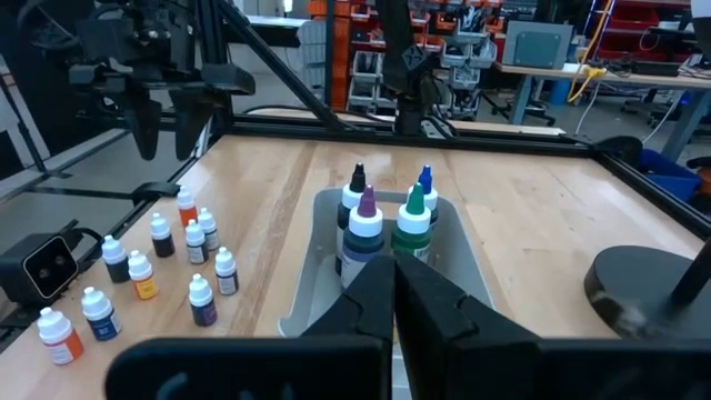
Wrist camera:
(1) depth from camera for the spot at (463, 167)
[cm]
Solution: ~62.4 cm
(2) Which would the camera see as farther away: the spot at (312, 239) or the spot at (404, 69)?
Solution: the spot at (404, 69)
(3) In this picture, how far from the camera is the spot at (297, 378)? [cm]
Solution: ~3.7 cm
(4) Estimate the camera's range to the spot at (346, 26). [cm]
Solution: ~218.7 cm
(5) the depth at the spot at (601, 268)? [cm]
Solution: ~36.0 cm
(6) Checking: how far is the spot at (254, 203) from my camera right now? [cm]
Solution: ~48.0 cm
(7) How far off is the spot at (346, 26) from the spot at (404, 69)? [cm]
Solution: ~178.9 cm
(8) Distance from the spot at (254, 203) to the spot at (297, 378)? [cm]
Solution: ~46.2 cm
